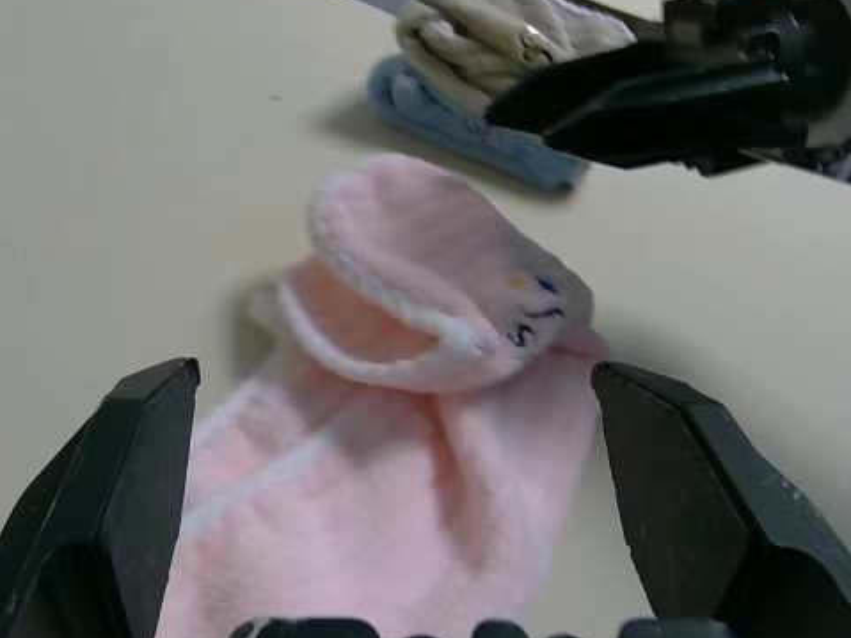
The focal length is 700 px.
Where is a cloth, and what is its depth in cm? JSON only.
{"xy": [402, 96], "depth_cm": 47.0}
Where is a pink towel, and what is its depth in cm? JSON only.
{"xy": [386, 478], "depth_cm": 22.8}
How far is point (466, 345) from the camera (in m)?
0.245
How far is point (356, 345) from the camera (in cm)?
26.3
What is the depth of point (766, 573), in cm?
7.7
